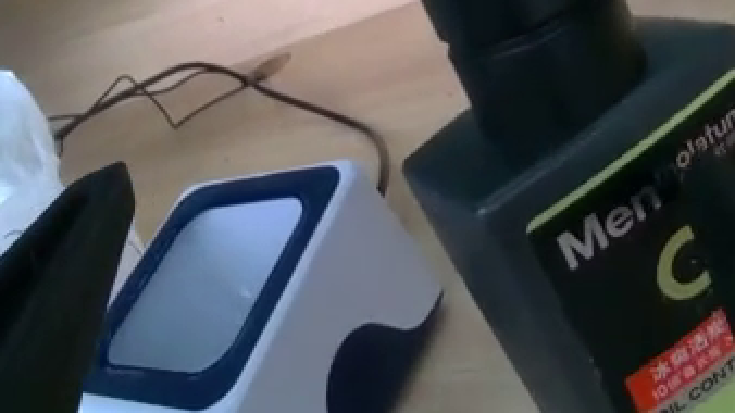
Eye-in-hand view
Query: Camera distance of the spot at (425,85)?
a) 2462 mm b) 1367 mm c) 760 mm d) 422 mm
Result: d
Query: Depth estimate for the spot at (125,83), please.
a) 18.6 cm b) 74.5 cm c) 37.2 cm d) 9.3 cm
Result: b
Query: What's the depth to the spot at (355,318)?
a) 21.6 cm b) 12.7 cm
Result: a
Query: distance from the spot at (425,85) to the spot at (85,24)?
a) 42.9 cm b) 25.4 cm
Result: a
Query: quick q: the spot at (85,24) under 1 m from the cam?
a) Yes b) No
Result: a
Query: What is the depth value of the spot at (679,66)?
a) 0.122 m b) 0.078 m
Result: a
